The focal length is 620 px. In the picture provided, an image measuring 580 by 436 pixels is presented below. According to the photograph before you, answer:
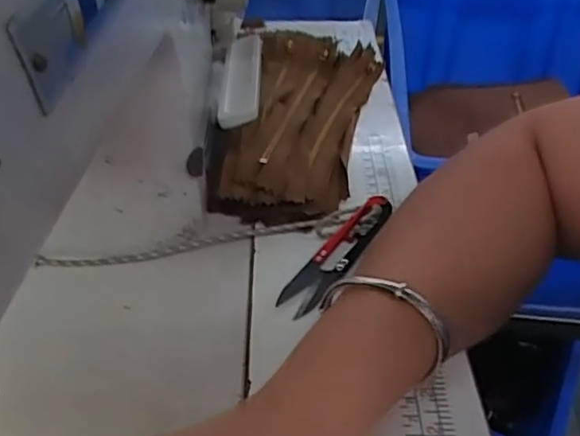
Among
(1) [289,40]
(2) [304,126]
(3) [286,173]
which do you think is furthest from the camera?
(1) [289,40]

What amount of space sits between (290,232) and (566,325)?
0.438 m

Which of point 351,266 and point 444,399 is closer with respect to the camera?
point 444,399

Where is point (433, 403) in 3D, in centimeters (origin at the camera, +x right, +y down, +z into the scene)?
(6.7, 8.8, 29.3)

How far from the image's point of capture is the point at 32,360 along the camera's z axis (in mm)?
309

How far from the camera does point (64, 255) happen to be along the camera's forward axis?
1.203 feet

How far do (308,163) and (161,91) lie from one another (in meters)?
0.122

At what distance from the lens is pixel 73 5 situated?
6.68 inches

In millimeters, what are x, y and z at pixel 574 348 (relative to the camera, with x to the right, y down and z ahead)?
(361, 165, 788)

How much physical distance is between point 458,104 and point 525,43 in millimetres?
175

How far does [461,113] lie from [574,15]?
9.54 inches

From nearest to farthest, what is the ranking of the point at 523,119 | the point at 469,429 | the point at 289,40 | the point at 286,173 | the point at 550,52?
1. the point at 469,429
2. the point at 523,119
3. the point at 286,173
4. the point at 289,40
5. the point at 550,52

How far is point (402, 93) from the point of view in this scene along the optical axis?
65.4 cm

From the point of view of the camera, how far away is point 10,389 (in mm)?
297

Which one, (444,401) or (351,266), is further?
(351,266)

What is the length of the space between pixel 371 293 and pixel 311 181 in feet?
0.469

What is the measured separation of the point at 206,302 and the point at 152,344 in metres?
0.039

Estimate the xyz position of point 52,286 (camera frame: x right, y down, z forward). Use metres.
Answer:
(-0.134, 0.038, 0.349)

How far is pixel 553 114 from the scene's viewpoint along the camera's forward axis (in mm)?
344

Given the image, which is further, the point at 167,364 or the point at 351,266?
the point at 351,266

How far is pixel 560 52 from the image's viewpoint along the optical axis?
0.911m

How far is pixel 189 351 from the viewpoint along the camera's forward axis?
31.7 centimetres

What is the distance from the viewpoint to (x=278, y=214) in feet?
1.268
